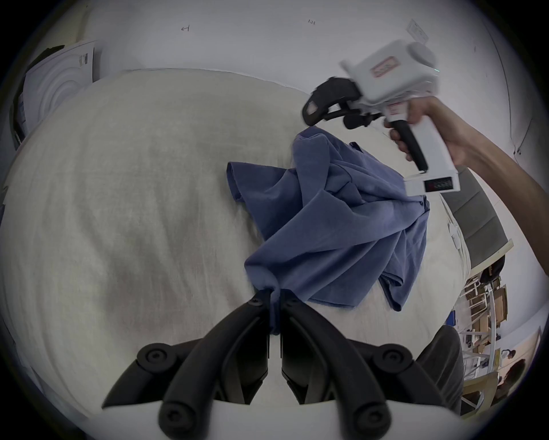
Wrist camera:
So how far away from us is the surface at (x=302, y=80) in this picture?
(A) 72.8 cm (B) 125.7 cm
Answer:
A
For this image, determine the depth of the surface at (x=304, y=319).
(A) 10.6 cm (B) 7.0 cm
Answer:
B
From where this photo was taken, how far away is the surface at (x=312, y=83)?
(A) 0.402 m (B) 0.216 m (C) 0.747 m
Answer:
C
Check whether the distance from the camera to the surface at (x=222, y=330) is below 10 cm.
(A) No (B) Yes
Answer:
B
